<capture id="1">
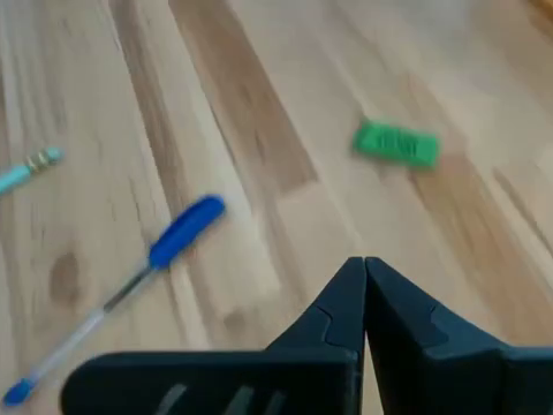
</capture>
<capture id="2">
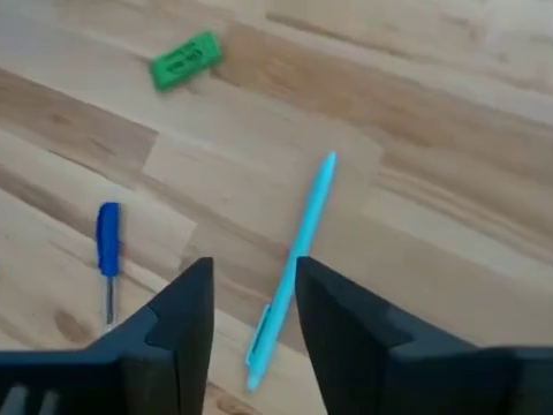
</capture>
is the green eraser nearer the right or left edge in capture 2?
left

